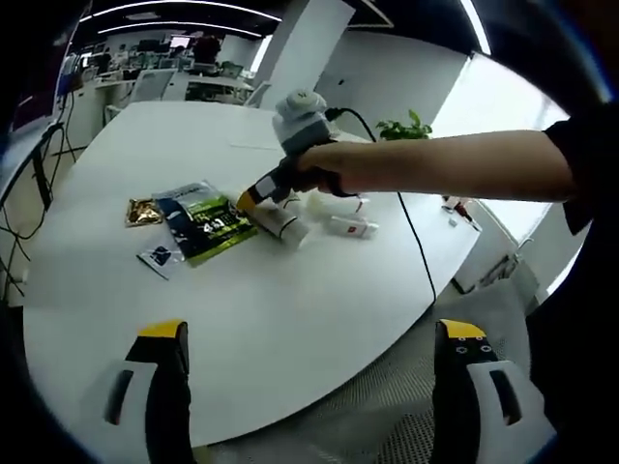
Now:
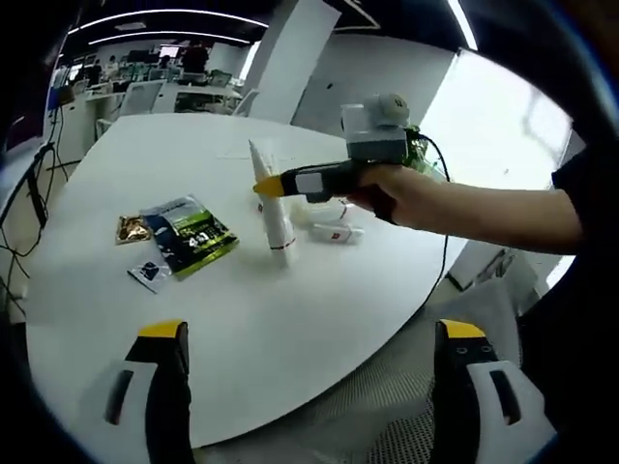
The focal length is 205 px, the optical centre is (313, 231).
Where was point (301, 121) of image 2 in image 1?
hidden
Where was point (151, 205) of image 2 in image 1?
[163, 189]
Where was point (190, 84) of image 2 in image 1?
[201, 74]
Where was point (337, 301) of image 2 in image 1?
[352, 294]
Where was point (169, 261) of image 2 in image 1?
[182, 246]
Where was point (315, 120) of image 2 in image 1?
hidden
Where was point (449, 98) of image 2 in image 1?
[461, 101]
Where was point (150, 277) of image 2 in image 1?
[161, 262]
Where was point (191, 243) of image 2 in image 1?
[206, 228]
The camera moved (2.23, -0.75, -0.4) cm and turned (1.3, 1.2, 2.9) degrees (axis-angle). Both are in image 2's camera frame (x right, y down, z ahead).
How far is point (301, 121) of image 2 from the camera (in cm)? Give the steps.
Same point in image 1: hidden, so can't triangulate
Depth ≈ 357.8 cm
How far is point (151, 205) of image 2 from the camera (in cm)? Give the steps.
Same point in image 1: (163, 189)
Lens distortion: too large to triangulate
Depth ≈ 28.4 cm
